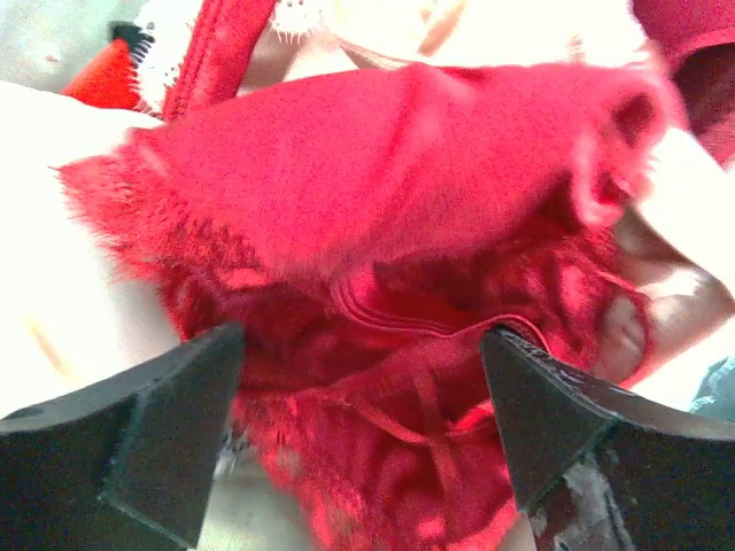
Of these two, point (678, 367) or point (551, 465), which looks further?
point (678, 367)

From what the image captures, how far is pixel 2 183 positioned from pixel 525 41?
15.3 cm

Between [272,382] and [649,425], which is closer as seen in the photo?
[649,425]

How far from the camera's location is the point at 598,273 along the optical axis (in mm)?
133

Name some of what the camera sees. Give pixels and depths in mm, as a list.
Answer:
- red bra (379, 207): 103 mm

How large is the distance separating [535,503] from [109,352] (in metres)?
0.128

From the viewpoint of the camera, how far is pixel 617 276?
0.432 feet

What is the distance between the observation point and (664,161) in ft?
0.379

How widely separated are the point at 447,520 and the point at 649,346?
0.082 m

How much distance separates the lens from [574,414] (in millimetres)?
86

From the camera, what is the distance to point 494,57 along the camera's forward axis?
13.5 cm

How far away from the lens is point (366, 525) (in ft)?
0.474

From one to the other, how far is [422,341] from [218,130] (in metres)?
0.083

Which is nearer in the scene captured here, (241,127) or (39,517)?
(39,517)

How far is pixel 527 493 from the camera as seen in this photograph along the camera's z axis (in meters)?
0.111

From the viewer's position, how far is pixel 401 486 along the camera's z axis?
0.149m

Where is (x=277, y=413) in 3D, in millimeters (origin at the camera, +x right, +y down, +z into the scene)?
(-31, 45, 150)

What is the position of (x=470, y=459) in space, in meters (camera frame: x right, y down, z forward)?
(0.033, 0.059, 0.145)
